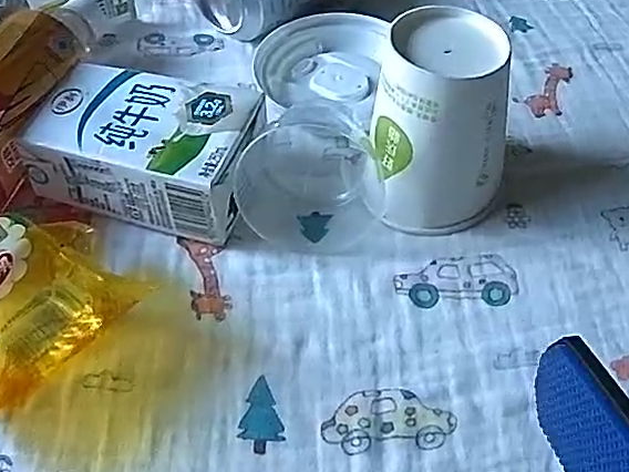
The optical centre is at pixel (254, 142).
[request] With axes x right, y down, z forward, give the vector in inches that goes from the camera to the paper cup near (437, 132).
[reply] [2.9, -0.3, 10.6]
